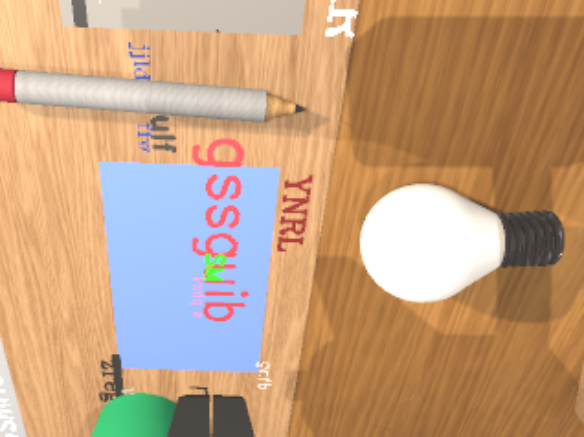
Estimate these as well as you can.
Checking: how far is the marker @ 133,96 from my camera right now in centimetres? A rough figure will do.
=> 24 centimeters
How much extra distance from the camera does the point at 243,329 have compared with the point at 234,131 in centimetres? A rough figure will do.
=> 7 centimeters
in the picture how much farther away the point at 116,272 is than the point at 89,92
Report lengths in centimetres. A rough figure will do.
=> 7 centimeters
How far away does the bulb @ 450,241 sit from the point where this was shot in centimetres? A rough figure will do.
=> 25 centimeters
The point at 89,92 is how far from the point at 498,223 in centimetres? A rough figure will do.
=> 18 centimeters
